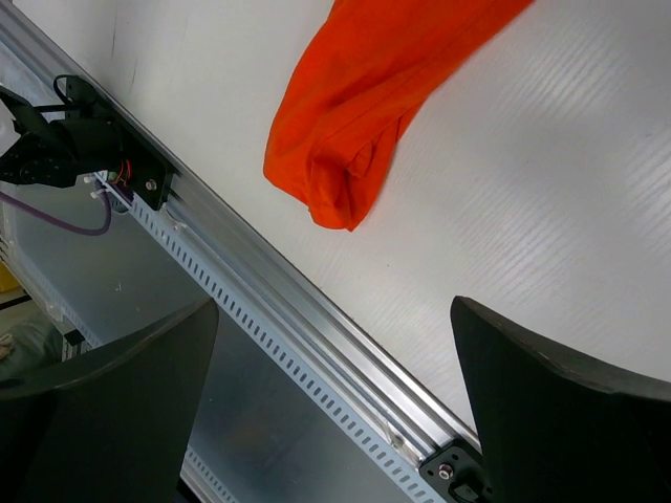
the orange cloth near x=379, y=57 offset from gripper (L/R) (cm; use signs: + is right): +2.9
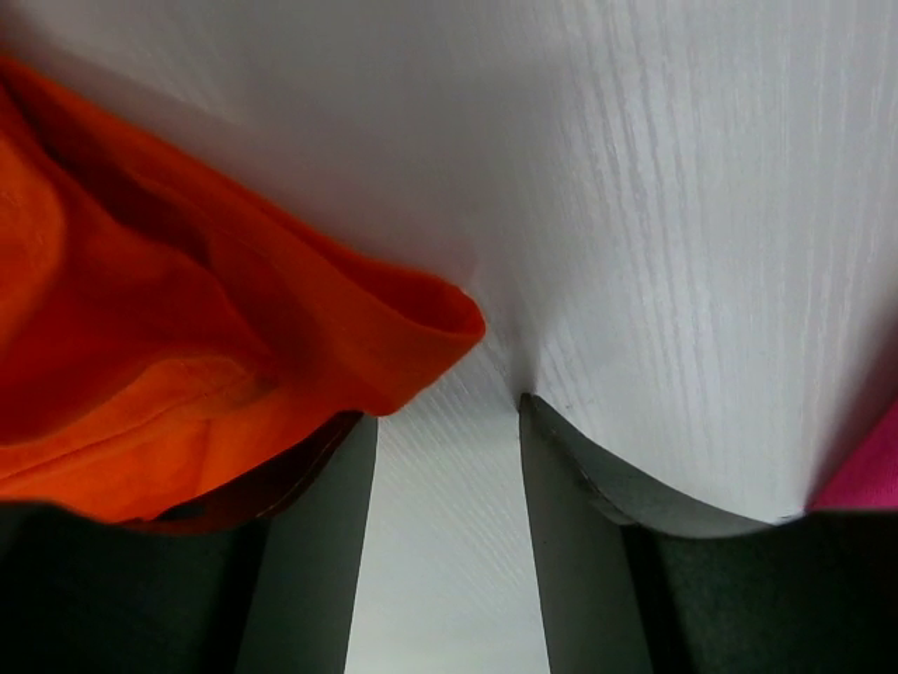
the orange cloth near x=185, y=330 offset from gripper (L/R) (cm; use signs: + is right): -5.4
